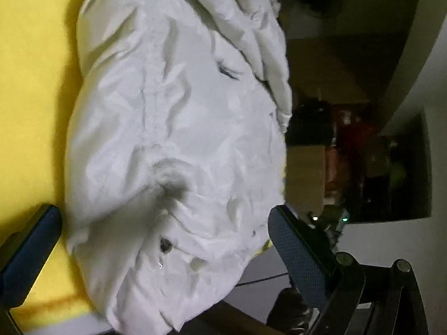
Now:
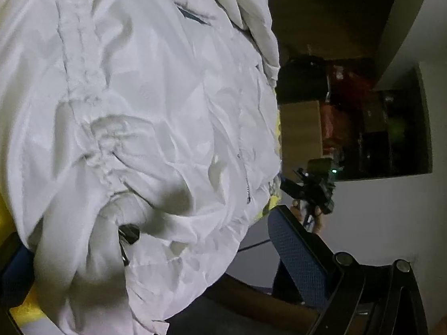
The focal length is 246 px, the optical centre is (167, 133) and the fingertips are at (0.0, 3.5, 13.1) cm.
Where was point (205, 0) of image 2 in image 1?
[236, 58]
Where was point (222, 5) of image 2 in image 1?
[249, 61]
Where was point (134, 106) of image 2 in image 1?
[182, 153]
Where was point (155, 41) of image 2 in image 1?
[203, 103]
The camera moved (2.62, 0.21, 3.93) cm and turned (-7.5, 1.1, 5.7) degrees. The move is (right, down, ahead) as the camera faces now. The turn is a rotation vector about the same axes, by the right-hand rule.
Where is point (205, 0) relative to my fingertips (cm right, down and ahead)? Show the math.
Match in image 1: (236, 58)
Lens distortion: significant, but it mostly cancels in the depth
Without the rotation = (236, 58) rotated by (7.5, -1.1, -5.7) degrees = (225, 15)
Parallax in x = 225 − 205 = 20 px
Pixels from centre = 225 − 167 = 58 px
Depth = (focal length × move right − pixels from centre × move ahead) ÷ parallax = (246 × 2.62 − 58 × 3.93) ÷ 20 = (644.52 − 227.94) ÷ 20 = 416.58 ÷ 20 = 20.8 cm
Right of the camera ≈ 3.7 cm
Down from the camera ≈ -12.6 cm
From the fingertips = (right, down, depth) − fingertips = (3.7, -12.6, 20.8) − (0.0, 3.5, 13.1) = (3.7, -16.1, 7.7) cm
If I closed now, would that point be between the fingertips? no
